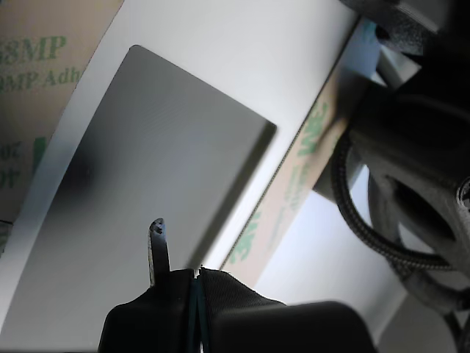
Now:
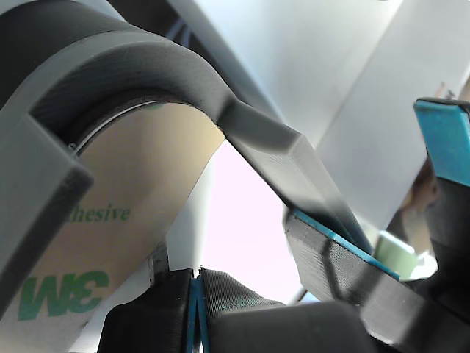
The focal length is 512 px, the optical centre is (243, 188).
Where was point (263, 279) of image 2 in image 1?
[297, 0]
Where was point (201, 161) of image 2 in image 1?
out of view
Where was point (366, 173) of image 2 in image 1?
out of view
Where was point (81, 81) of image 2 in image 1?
out of view
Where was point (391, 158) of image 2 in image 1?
out of view
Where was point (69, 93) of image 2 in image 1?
out of view
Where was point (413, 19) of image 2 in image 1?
out of view
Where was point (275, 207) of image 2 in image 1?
out of view
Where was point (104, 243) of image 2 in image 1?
out of view
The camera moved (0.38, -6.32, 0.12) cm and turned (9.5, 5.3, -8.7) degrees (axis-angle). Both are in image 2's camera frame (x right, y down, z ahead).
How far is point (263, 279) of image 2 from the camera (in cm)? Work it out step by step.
Match in image 1: (297, 0)
Lens distortion: too large to triangulate
Depth ≈ 16.5 cm
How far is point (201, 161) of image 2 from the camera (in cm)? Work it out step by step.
Match in image 1: out of view, so can't triangulate
Depth ≈ 11.6 cm
